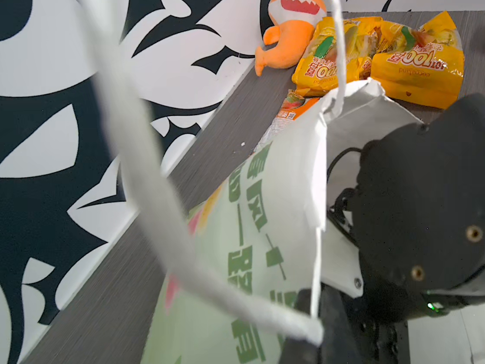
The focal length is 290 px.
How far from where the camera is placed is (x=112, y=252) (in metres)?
0.528

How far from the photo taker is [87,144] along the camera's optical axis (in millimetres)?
505

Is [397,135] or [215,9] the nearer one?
[397,135]

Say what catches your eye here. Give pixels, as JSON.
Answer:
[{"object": "paper bag", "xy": [249, 208]}]

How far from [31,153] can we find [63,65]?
0.385ft

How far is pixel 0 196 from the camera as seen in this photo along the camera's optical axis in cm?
45.7

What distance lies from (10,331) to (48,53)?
0.350 metres

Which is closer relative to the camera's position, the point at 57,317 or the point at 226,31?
the point at 57,317

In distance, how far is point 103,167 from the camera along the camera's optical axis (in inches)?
20.80

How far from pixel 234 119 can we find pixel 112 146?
201 millimetres

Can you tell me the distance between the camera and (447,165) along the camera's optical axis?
0.084m

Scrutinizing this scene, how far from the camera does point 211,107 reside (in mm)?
643

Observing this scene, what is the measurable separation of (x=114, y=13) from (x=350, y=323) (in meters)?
0.511

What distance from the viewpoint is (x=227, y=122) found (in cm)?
58.0

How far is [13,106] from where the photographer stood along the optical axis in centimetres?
43.7

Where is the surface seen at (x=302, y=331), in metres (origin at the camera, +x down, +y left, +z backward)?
(0.035, -0.016, -0.077)

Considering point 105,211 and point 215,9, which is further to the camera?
point 215,9

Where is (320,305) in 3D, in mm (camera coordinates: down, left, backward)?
(33, -23, -86)
